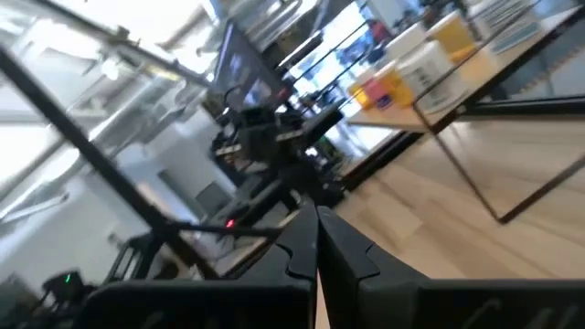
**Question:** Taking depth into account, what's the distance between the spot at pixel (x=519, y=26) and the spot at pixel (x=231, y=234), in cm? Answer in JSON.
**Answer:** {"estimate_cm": 67.6}

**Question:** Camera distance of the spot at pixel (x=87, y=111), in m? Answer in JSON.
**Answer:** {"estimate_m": 4.149}

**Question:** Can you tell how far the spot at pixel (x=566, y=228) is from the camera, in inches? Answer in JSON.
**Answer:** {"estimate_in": 11.4}

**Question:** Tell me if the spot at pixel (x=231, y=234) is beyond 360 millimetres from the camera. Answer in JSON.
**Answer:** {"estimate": true}

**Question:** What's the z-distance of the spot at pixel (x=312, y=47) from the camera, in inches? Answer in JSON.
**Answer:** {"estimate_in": 177.3}

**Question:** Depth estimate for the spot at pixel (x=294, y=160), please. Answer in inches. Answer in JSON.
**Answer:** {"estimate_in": 28.6}

